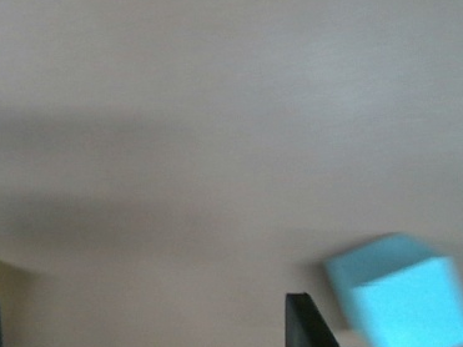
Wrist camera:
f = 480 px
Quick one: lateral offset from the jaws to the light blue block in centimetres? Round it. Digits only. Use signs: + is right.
16
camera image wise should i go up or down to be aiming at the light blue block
down
